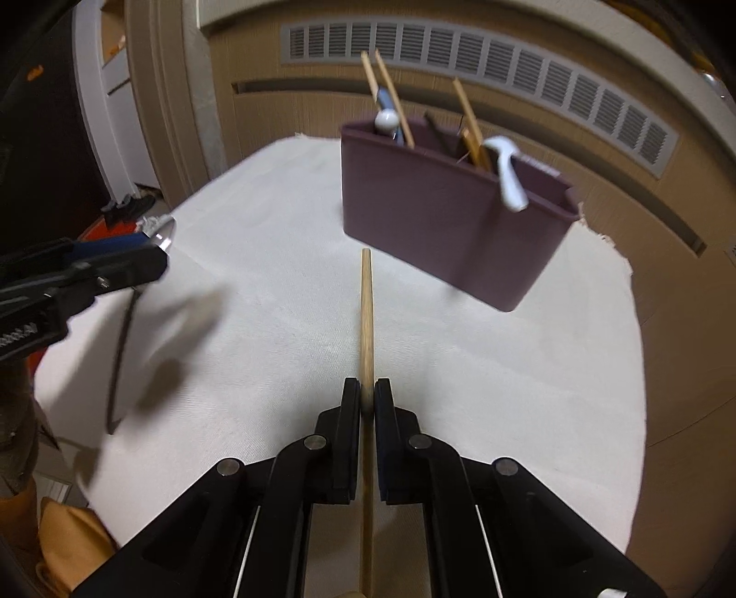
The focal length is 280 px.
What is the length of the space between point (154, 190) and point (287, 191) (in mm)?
1561

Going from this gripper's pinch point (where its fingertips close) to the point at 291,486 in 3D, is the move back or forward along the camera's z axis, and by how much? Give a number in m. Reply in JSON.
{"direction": "back", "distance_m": 0.068}

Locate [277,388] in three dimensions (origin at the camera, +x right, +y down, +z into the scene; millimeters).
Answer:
(-60, 52, 178)

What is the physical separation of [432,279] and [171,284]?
245 mm

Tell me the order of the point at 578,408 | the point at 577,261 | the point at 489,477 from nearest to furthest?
the point at 489,477 < the point at 578,408 < the point at 577,261

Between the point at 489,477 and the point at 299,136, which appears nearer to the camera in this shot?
the point at 489,477

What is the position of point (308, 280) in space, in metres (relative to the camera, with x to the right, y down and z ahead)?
(-0.049, -0.026, 0.234)

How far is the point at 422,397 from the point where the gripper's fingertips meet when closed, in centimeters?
6.5

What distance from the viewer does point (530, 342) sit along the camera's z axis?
20.9cm

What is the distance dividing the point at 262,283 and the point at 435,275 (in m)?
0.15

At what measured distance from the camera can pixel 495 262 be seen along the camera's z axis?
0.673ft

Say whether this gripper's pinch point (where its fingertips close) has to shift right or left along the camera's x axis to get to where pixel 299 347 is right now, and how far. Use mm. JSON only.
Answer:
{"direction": "left", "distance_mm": 49}

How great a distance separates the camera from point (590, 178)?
0.884 ft

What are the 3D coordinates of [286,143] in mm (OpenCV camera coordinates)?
(-137, -288, 412)

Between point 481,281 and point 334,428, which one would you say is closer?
point 334,428

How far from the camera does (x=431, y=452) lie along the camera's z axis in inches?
2.86

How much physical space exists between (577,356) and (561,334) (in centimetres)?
2.6

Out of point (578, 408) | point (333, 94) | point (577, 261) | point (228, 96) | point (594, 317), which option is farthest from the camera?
point (228, 96)

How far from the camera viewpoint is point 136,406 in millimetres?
154

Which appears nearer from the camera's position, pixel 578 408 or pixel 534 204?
pixel 534 204

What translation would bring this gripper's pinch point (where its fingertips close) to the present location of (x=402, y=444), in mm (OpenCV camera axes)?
(10, 5, -48)

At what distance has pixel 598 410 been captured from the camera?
171 mm

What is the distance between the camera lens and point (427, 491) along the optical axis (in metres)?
0.06

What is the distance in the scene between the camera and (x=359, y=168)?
21.4 centimetres

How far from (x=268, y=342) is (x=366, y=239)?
0.13 m

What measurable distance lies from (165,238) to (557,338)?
1.008 ft

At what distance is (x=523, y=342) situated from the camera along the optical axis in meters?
0.21
